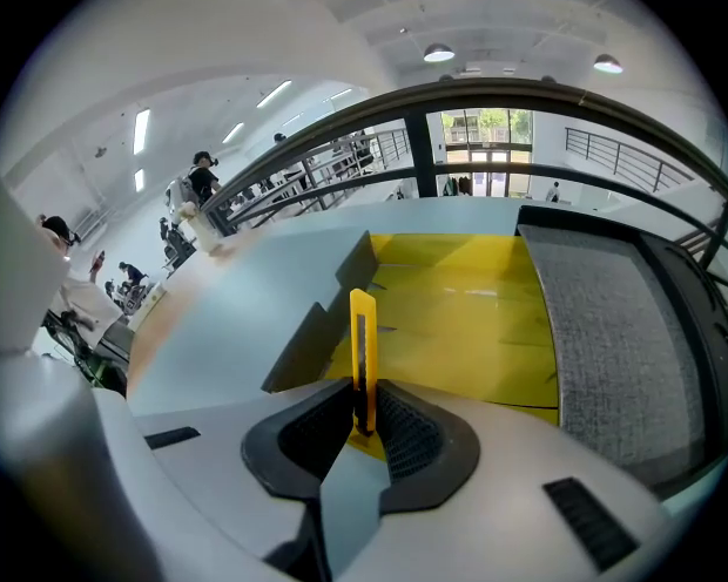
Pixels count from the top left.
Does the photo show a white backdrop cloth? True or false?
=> False.
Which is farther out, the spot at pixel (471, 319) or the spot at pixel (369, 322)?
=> The spot at pixel (471, 319).
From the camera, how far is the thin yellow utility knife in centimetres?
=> 9.7 cm.
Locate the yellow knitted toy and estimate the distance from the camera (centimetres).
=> Not in view.
